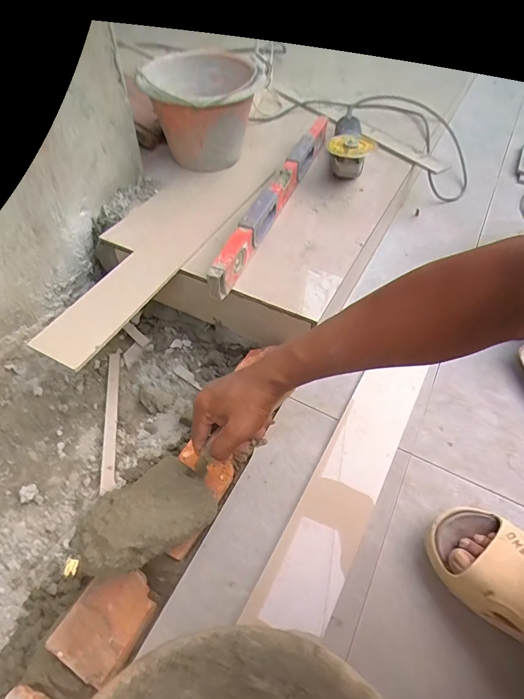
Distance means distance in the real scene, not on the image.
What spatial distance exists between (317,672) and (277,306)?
44.3 cm

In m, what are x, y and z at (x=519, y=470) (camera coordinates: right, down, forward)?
(0.369, 0.174, 0.573)

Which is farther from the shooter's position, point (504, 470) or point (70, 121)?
point (70, 121)

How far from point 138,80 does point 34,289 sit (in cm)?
42.7

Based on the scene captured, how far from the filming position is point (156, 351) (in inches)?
29.99

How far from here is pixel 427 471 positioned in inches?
22.16

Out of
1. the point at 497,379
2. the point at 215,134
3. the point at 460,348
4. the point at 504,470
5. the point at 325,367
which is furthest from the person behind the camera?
the point at 215,134

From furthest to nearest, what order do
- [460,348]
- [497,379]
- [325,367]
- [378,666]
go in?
1. [497,379]
2. [378,666]
3. [325,367]
4. [460,348]

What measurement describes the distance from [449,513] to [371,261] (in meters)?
0.527

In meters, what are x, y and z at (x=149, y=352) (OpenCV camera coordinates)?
(-0.213, 0.007, 0.757)

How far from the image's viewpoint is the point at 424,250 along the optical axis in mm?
890

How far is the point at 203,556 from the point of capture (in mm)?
486

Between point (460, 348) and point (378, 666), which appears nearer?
point (460, 348)

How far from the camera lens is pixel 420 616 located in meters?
0.460

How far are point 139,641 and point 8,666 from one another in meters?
0.149

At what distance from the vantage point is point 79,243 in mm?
752

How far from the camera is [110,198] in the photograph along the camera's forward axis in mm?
776

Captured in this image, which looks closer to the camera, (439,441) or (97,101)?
(439,441)

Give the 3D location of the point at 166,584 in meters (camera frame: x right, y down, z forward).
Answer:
(-0.116, 0.287, 0.487)

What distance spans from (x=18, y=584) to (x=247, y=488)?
32.0 centimetres

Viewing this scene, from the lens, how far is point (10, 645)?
0.463m

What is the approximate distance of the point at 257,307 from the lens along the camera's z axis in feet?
2.119

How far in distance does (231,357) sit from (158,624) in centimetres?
42.0
